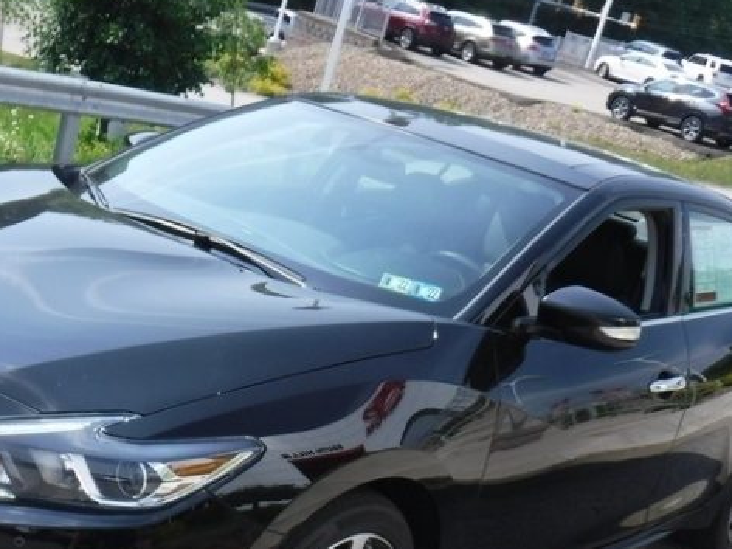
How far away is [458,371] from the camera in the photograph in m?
3.94

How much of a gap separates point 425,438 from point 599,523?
1311mm

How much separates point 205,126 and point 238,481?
243cm

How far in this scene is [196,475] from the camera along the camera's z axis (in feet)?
10.4

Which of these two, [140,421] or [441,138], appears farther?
[441,138]

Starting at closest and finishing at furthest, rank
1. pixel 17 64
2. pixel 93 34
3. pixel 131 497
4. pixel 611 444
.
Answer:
pixel 131 497, pixel 611 444, pixel 93 34, pixel 17 64

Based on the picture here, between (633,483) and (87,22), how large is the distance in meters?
14.3

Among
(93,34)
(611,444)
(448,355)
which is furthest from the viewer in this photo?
(93,34)

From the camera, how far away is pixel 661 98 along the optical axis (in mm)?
40718

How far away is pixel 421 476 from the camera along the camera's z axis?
3.77 meters

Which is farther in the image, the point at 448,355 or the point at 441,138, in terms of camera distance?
the point at 441,138

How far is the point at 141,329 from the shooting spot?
11.4ft

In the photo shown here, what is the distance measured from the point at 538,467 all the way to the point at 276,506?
4.05ft

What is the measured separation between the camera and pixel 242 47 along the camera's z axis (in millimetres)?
22433

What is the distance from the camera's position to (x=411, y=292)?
13.7 ft

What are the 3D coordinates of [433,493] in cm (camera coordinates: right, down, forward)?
(19, 61, 385)

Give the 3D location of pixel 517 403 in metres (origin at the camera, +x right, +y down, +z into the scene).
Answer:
(0.45, 0.39, 4.14)

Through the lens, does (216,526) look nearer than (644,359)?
Yes

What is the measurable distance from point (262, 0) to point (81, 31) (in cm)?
6339

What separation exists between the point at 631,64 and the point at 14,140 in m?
57.5

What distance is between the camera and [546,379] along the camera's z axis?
428 cm

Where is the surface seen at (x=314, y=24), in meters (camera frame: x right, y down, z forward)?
(-1.93, -9.07, 51.24)

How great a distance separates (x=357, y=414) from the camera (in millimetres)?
3557
